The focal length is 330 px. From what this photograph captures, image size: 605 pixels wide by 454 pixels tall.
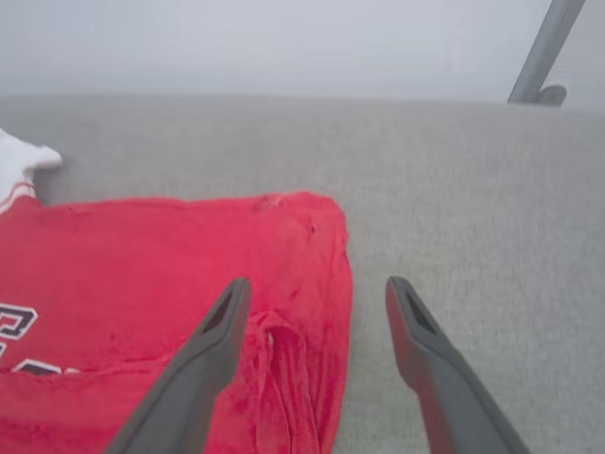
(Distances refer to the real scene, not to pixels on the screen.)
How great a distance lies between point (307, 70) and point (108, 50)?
0.310m

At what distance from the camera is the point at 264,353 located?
0.670 feet

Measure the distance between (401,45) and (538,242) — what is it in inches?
13.65

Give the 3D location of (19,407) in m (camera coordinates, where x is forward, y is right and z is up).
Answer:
(0.200, -0.174, -0.111)

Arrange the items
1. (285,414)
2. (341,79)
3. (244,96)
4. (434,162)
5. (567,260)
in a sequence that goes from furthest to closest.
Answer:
(341,79)
(244,96)
(434,162)
(567,260)
(285,414)

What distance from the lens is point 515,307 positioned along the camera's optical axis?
8.57 inches

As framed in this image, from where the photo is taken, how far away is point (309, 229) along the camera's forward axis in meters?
0.254

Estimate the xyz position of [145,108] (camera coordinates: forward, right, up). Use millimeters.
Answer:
(380, -177, 134)

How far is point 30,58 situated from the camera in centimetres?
54.0

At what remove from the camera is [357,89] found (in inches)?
20.64

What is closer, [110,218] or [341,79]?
[110,218]

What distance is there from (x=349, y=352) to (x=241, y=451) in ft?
0.268

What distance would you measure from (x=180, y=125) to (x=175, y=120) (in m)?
0.014

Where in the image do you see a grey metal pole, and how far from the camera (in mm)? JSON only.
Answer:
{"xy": [544, 47], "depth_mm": 490}

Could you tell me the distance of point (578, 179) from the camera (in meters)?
0.282

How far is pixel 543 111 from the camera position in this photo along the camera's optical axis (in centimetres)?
34.4

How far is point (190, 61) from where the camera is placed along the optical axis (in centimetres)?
51.7

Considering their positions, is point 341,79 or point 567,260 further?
point 341,79
